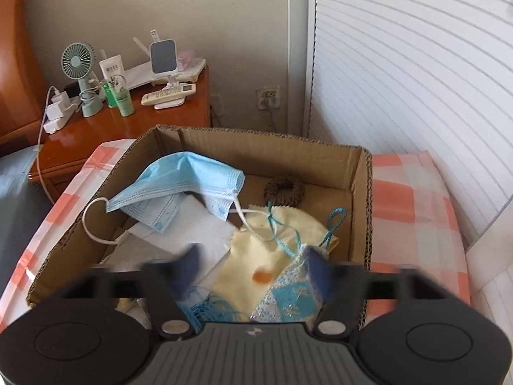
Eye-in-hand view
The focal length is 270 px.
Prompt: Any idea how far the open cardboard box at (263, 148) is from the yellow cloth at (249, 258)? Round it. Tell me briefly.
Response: About 12 centimetres, straight-line.

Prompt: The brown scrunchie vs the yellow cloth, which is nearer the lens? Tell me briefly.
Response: Going with the yellow cloth.

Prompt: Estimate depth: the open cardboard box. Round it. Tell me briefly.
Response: Roughly 28 centimetres from the viewpoint.

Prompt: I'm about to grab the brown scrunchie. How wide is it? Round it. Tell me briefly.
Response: The brown scrunchie: about 4 centimetres.

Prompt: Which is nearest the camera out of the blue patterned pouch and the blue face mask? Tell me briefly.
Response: The blue patterned pouch is closest.

